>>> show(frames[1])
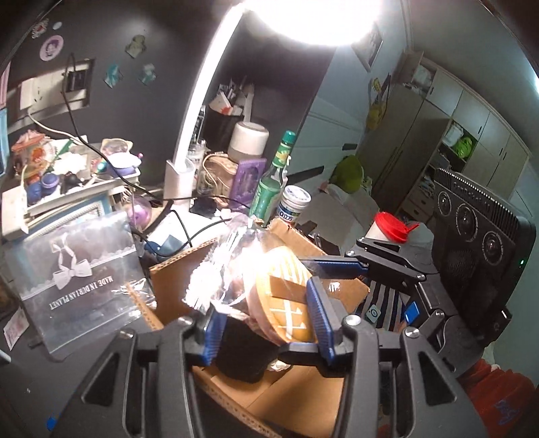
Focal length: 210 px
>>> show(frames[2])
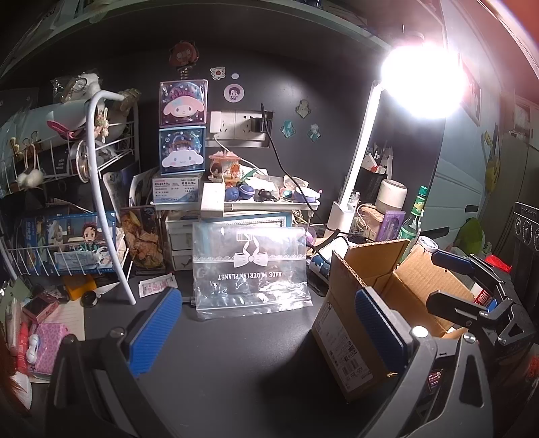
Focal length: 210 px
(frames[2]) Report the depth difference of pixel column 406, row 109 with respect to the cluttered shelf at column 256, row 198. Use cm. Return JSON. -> {"estimate_cm": 6.2}
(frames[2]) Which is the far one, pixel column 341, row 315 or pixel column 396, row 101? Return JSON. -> {"estimate": "pixel column 396, row 101"}
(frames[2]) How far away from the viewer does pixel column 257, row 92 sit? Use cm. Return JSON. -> {"estimate_cm": 43.9}
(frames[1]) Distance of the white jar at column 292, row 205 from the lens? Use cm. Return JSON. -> {"estimate_cm": 50.9}
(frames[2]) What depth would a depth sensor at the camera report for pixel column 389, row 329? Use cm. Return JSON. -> {"estimate_cm": 6.5}
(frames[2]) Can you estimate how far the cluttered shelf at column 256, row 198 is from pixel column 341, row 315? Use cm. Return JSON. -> {"estimate_cm": 27.2}
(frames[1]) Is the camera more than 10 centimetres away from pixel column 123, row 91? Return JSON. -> {"estimate": true}
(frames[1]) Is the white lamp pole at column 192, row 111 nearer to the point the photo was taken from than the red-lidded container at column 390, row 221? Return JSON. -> {"estimate": true}
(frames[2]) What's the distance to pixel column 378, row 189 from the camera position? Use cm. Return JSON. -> {"estimate_cm": 59.4}
